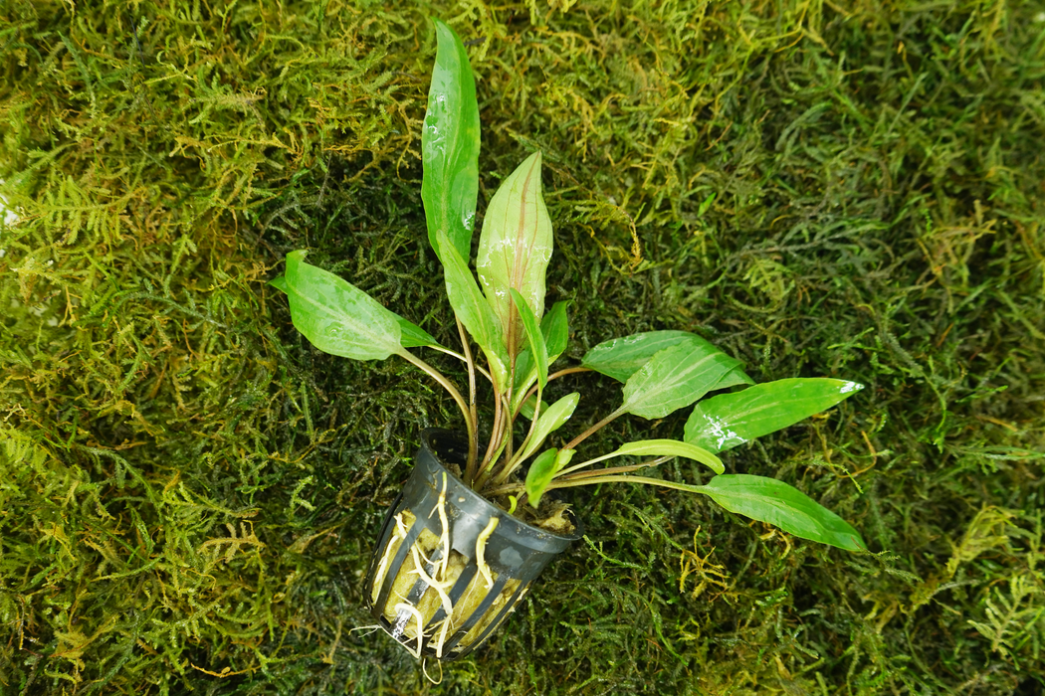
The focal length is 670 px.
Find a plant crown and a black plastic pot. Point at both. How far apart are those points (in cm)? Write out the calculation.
Plant crown: pixel (547, 333), depth: about 20.2 cm
Black plastic pot: pixel (464, 571), depth: about 18.4 cm
Offset in the image plane: about 7.0 cm
Depth offset = 20.2 - 18.4 = 1.8 cm
Distance = sqrt(offset in the image plane^2 + depth offset^2) = sqrt(7.0^2 + 1.8^2) = 7.2 cm
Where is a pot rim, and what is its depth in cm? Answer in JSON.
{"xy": [492, 505], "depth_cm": 17.7}
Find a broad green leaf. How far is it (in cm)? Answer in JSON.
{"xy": [451, 145], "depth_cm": 19.7}
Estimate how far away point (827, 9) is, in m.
0.24
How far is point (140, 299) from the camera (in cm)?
20.8
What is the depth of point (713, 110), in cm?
23.4
